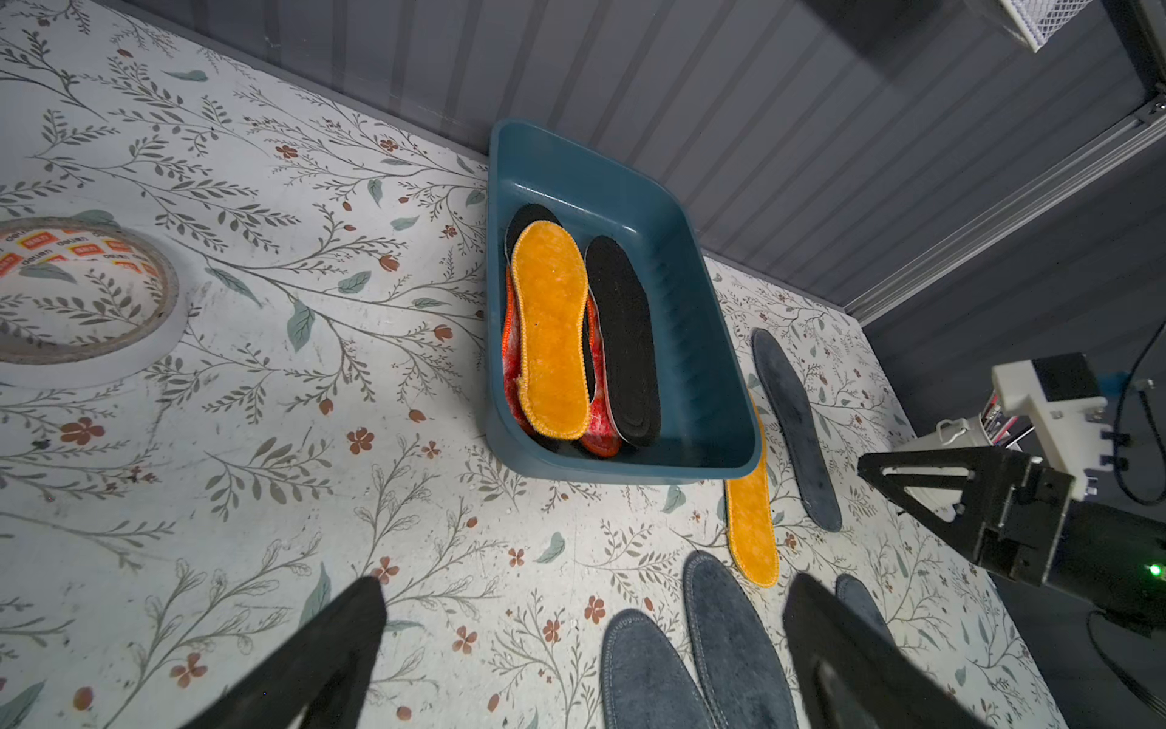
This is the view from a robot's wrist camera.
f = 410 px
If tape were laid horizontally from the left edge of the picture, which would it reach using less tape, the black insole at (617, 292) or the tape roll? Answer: The tape roll
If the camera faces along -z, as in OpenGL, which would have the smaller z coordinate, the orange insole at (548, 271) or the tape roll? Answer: The orange insole
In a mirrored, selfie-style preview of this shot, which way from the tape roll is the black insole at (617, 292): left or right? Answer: Left
